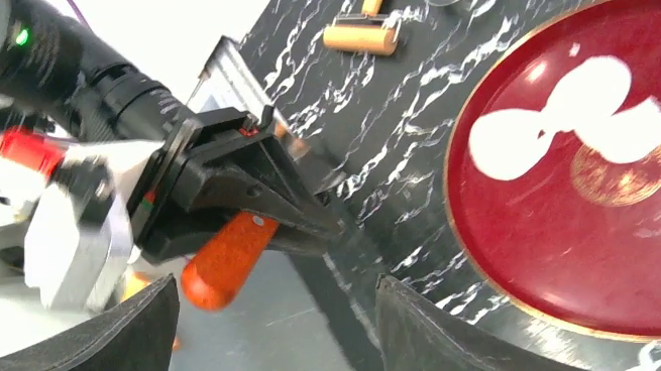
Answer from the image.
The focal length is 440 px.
(1) In photo terms, if a rope tied to the wooden handle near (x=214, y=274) is pulled leftwards, does the wooden handle move toward the centre or away from the centre?
Solution: away from the centre
(2) For someone standing in front of the camera and facing it, is the wooden handle to their left or right?
Solution: right
